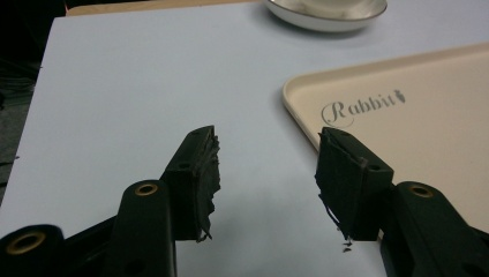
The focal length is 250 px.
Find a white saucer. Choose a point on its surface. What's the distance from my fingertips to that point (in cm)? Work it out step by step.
Where the fingertips would meet: at (265, 155), depth ≈ 11.4 cm
White saucer: at (324, 23), depth ≈ 31.4 cm
Forward = object depth − fingertip depth = 31.4 − 11.4 = 20.0 cm
Right of the fingertips ≈ 9.1 cm
Down from the fingertips ≈ -15.2 cm
Distance = √(forward² + right² + down²) = √(20.0² + 9.1² + (-15.2)²) = 26.7 cm
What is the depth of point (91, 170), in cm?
18.0
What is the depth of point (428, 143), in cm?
21.3
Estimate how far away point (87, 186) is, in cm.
17.1
